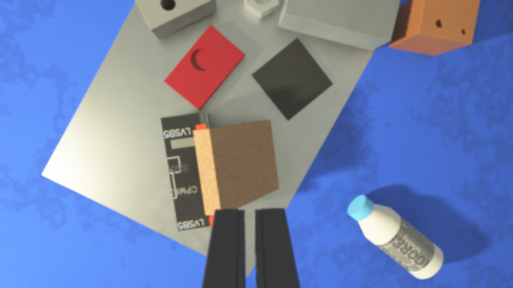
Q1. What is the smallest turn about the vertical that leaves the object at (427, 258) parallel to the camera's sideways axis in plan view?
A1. 39°

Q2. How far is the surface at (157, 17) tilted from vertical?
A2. 90°

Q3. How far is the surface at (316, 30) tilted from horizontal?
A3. 90°

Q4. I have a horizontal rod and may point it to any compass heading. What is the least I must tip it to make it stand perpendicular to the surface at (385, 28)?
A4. 90°

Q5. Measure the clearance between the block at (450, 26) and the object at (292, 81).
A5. 8.8 cm

